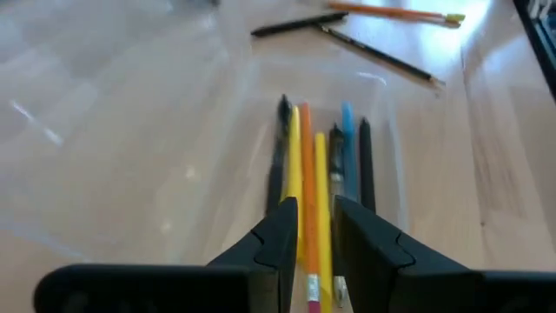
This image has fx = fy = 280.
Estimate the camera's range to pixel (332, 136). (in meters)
about 0.253 meters
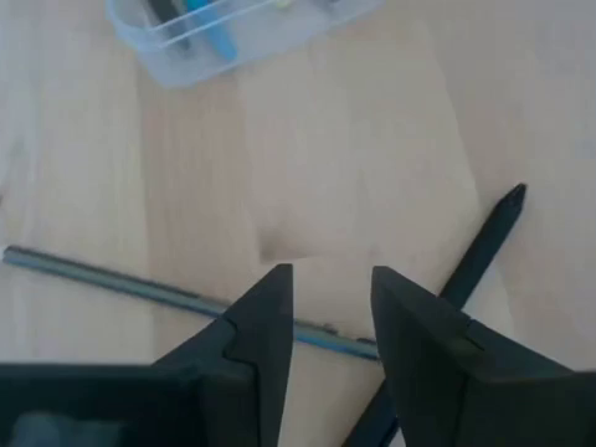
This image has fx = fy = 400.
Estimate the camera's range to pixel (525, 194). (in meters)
about 0.170 meters
